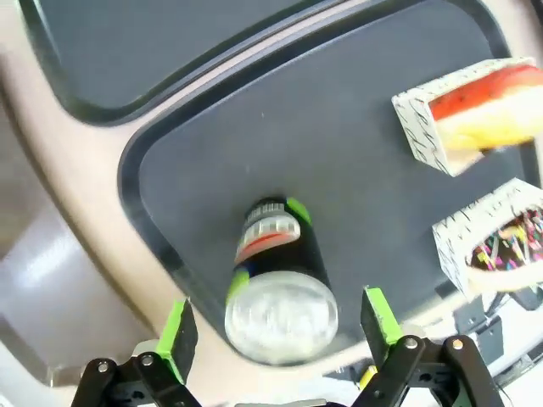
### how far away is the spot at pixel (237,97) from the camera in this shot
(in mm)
202 millimetres.

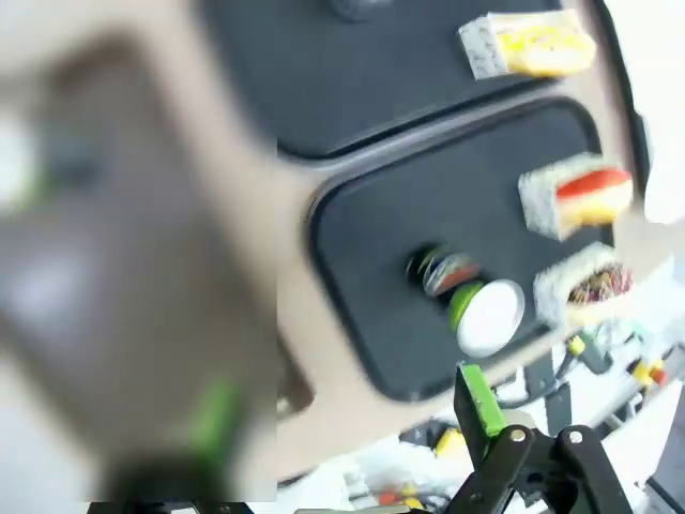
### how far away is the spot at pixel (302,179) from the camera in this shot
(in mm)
313 millimetres.

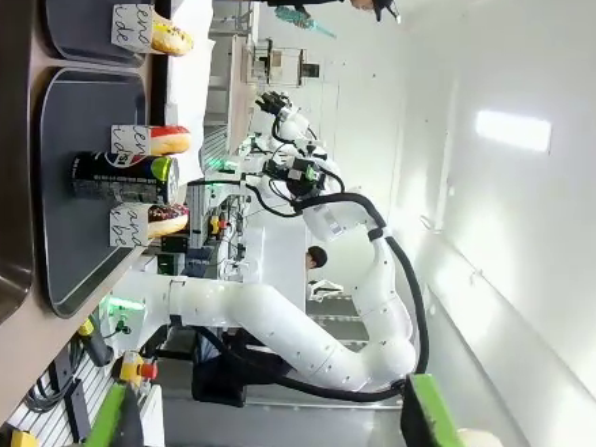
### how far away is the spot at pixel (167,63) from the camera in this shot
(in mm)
746 millimetres.

